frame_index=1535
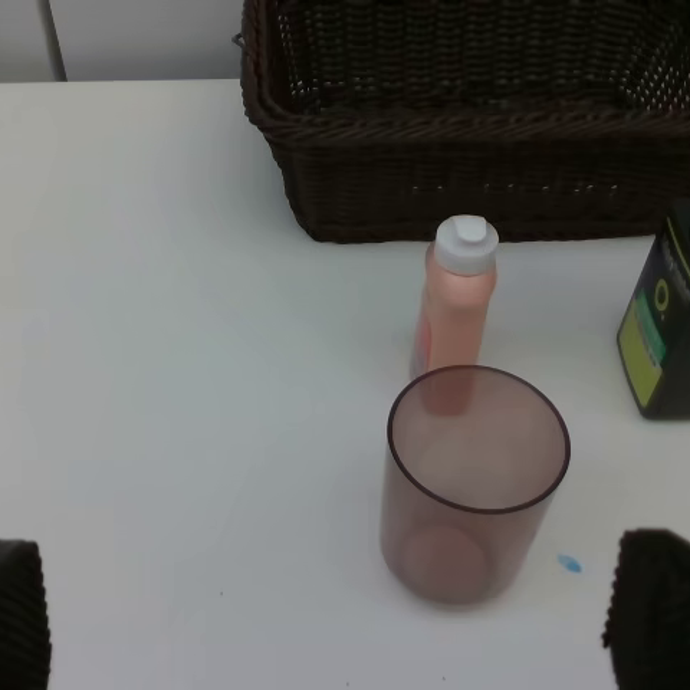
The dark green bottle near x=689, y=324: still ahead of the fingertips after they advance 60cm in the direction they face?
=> no
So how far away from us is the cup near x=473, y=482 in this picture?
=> approximately 40.6cm
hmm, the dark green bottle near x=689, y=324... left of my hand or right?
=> right
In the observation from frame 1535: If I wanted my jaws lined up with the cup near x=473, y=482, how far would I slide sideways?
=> right by 7.6cm
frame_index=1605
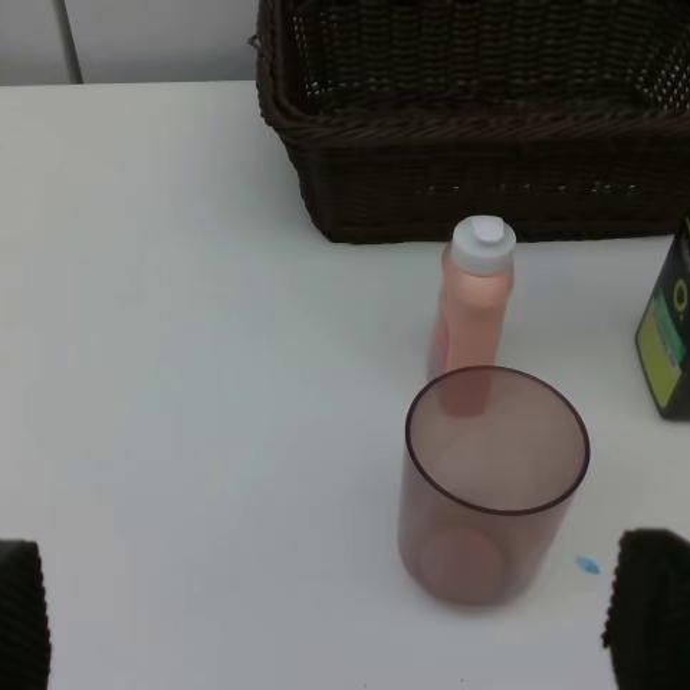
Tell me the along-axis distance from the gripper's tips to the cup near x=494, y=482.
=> approximately 24.4cm
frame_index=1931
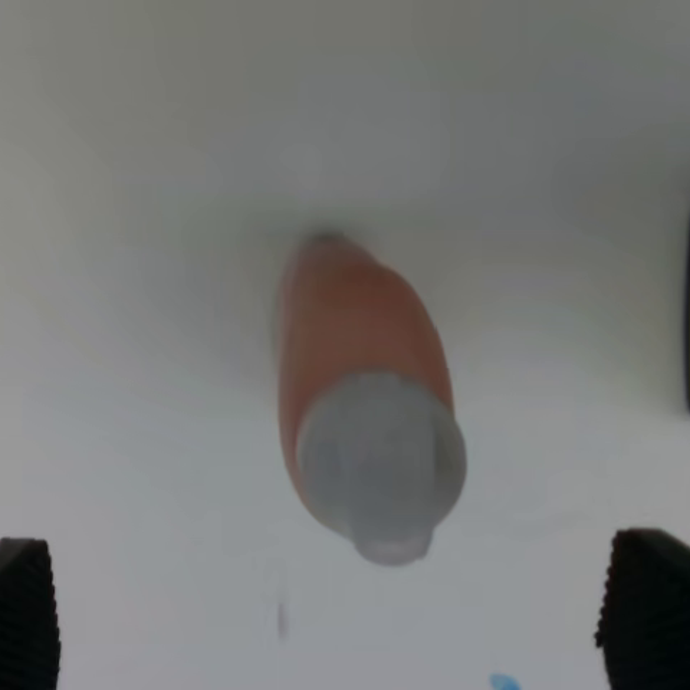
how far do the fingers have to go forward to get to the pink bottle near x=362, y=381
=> approximately 2.0cm
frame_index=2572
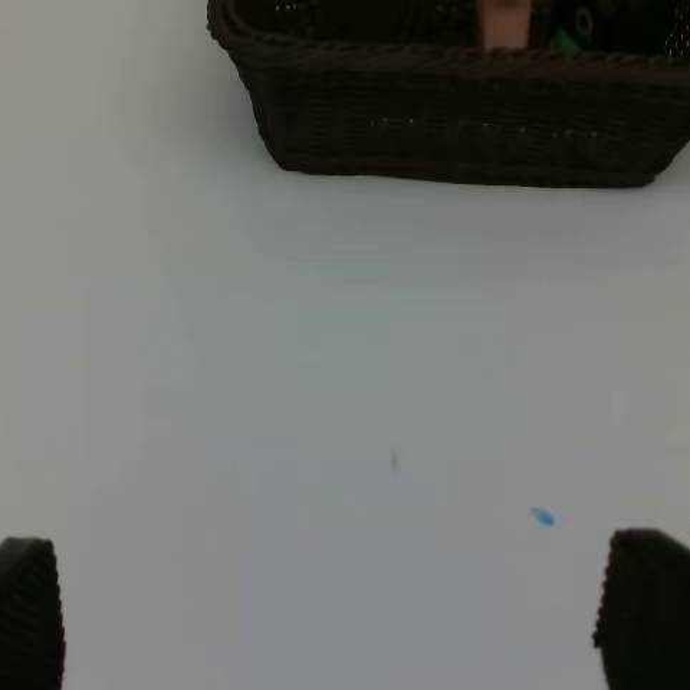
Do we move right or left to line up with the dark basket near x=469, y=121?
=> right
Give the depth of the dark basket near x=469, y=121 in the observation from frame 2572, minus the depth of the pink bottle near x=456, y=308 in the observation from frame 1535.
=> 7.6cm
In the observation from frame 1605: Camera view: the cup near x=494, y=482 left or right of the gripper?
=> right
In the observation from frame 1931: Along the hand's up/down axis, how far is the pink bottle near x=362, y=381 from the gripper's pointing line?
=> up by 1.9cm
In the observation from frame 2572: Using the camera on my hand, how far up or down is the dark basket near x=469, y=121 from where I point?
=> up by 0.2cm
